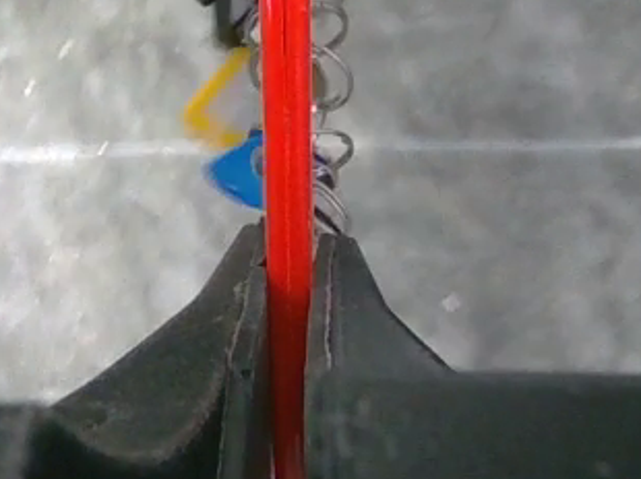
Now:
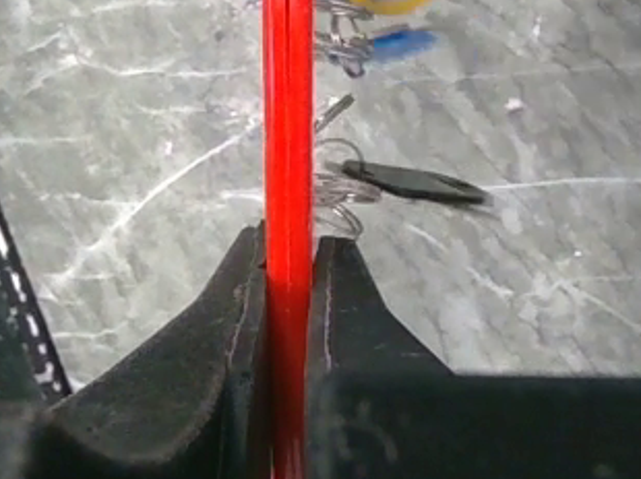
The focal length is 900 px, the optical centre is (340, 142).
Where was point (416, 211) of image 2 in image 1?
[137, 173]
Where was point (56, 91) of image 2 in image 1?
out of view
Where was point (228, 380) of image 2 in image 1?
on the gripper
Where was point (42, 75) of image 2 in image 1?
out of view
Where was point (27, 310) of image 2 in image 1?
out of view
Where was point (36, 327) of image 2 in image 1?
out of view
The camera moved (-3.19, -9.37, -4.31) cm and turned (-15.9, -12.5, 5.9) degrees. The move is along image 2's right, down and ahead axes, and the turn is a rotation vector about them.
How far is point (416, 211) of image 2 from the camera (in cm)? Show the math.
In image 1: (137, 173)
Lens distortion: small
With the camera's turn undone = (137, 173) rotated by (15.9, 12.5, -5.9) degrees = (326, -68)
Shift in y = -68 − 211 = -279 px
Pixels from centre = -68 − 142 = -210 px
Depth = (focal length × move down − pixels from centre × move ahead) ÷ shift = (900 × (-9.37) − (-210) × (-4.31)) ÷ (-279) = (-8433 − 905.1) ÷ (-279) = -9338.1 ÷ (-279) = 33.5 cm
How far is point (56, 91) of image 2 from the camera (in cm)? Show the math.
In image 1: out of view, so can't triangulate
Estimated depth ≈ 38.8 cm
